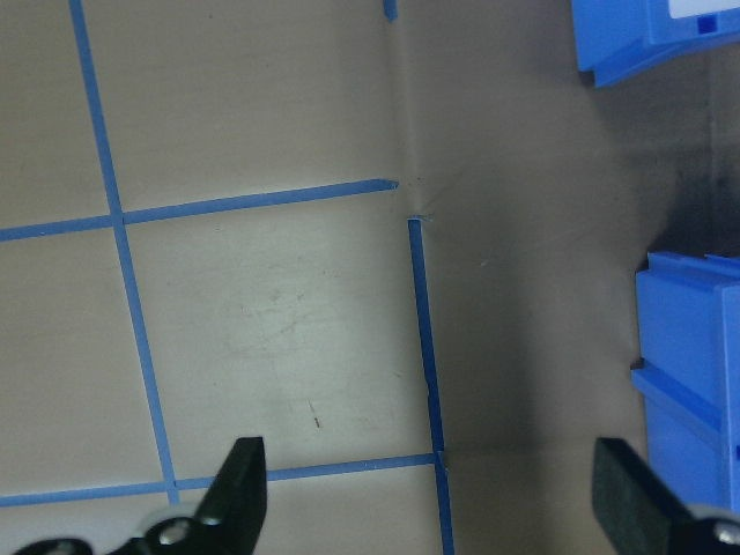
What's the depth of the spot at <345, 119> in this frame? Roughly 42.0 centimetres
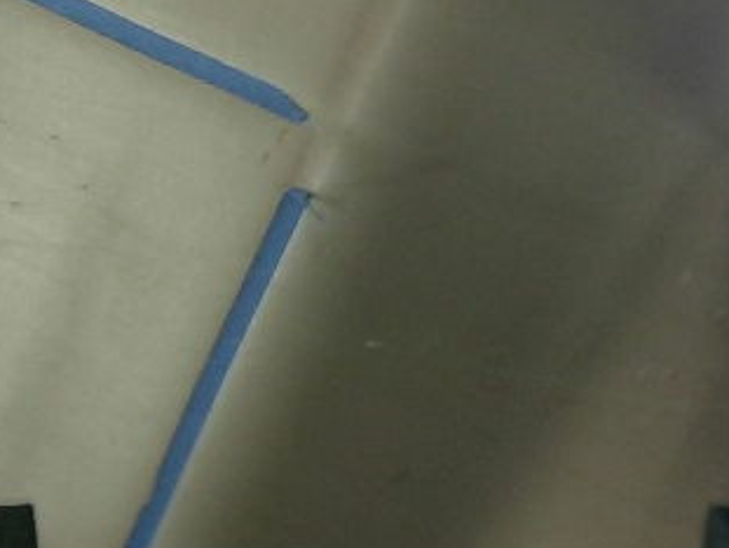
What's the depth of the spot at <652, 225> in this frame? Roughly 42.2 centimetres
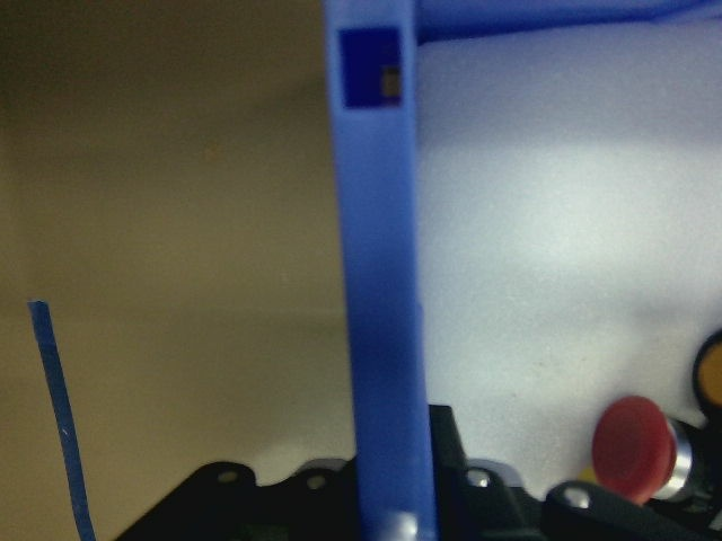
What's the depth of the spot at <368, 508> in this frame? Roughly 9.3 centimetres
